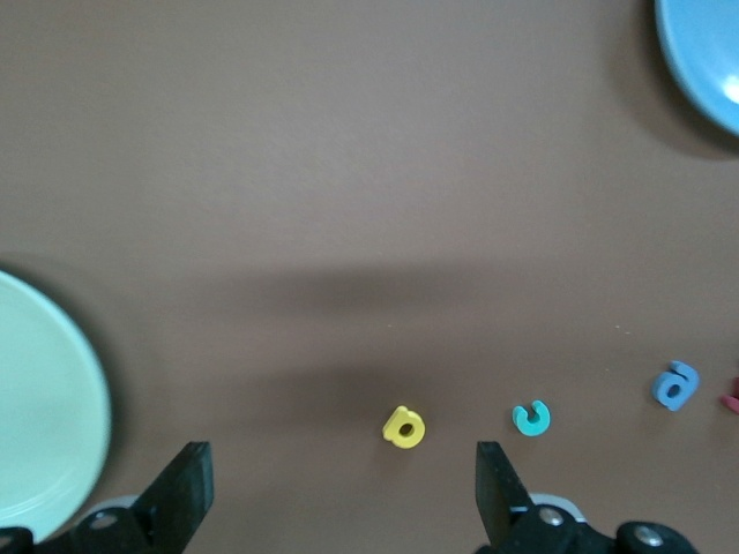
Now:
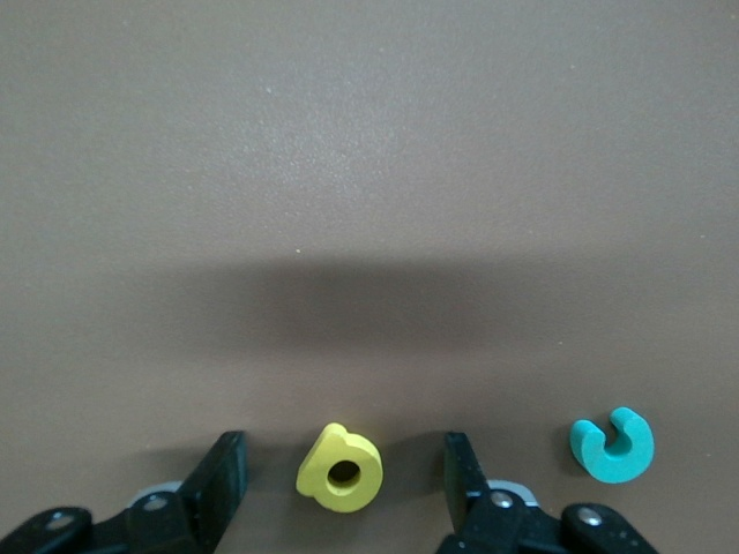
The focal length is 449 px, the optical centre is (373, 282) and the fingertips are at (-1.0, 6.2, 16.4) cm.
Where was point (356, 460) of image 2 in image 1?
[412, 423]
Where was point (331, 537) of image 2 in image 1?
[399, 459]
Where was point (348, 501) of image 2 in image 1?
[408, 443]
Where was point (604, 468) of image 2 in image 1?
[527, 428]
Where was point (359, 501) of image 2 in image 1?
[413, 442]
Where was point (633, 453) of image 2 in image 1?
[540, 421]
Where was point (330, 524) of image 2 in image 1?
[397, 454]
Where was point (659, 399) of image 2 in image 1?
[555, 394]
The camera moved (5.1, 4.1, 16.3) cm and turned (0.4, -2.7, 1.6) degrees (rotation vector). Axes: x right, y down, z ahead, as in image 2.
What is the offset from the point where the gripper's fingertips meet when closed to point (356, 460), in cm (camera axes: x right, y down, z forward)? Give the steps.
Same point in image 1: (412, 423)
Lens distortion: small
Corrected for the turn = (412, 423) rotated by (-0.4, 2.7, -1.6) degrees = (438, 426)
Disparity in x = 438 − 356 = 82 px
Pixels from centre = 438 − 373 = 65 px
Depth = (focal length × move right − pixels from centre × move ahead) / disparity = (449 × 5.1 − 65 × 16.3) / 82 = (2289.9 − 1059.5) / 82 = 1230.4 / 82 = 15.0 cm
Right of the camera = (x − centre x) × depth / focal length = (356 − 373) × 15.0 / 449 = -0.6 cm
Down from the camera = (y − centre y) × depth / focal length = (460 − 282) × 15.0 / 449 = 5.9 cm
From the fingertips = (right, down, depth) − fingertips = (-0.6, 5.9, 15.0) − (-1.0, 6.2, 16.4) = (0.4, -0.3, -1.4) cm
If I closed now, would that point be between the fingertips? yes
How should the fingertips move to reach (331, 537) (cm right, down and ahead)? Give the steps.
Same point in image 1: (399, 459)
Lens distortion: small
Corrected for the turn = (399, 459) rotated by (-0.4, 2.7, -1.6) degrees = (425, 462)
Disparity in x = 425 − 331 = 94 px
Pixels from centre = 425 − 373 = 52 px
Depth = (focal length × move right − pixels from centre × move ahead) / disparity = (449 × 5.1 − 52 × 16.3) / 94 = (2289.9 − 847.6) / 94 = 1442.3 / 94 = 15.3 cm
Right of the camera = (x − centre x) × depth / focal length = (331 − 373) × 15.3 / 449 = -1.4 cm
Down from the camera = (y − centre y) × depth / focal length = (537 − 282) × 15.3 / 449 = 8.7 cm
From the fingertips = (right, down, depth) − fingertips = (-1.4, 8.7, 15.3) − (-1.0, 6.2, 16.4) = (-0.4, 2.5, -1.1) cm
If I closed now, would that point be between the fingertips? no
